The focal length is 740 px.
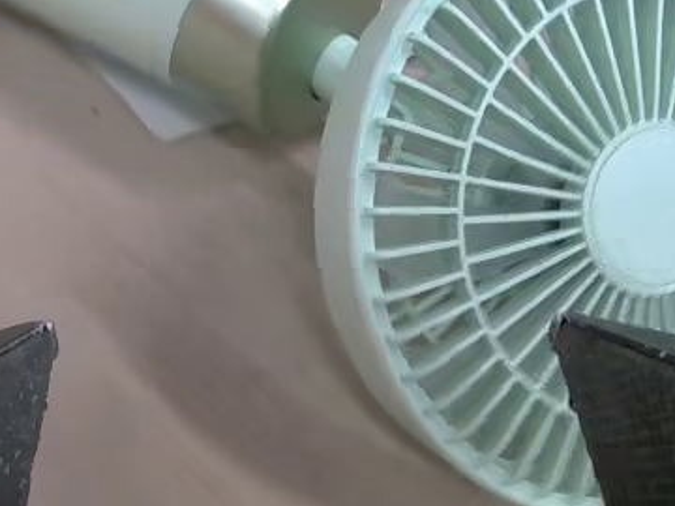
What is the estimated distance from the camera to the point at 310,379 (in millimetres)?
189

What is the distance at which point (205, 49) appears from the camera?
0.608ft

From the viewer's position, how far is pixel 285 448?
0.570 ft

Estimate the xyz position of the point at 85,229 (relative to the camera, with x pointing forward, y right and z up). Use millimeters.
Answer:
(187, -66, 6)

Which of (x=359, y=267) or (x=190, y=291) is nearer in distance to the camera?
(x=359, y=267)

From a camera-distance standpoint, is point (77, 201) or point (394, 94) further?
point (77, 201)

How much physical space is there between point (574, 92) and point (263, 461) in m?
0.10

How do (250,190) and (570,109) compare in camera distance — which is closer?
(570,109)

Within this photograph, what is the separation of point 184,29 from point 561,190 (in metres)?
0.10

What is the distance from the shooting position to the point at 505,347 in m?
0.16

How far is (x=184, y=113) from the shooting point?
0.23 meters

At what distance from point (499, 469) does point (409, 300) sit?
0.04 meters

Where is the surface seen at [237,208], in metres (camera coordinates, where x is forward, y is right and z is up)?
(0.216, -0.030, 0.013)

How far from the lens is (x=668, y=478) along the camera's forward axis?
0.253ft

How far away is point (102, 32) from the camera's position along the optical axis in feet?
0.63

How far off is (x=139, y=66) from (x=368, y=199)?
8.8 cm

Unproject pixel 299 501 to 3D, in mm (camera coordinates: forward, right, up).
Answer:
(166, -9, -57)

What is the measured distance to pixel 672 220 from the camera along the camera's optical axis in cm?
16.8

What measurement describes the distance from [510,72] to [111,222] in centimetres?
10.6

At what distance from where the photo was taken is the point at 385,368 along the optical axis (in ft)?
0.49

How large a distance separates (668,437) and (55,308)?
0.446ft
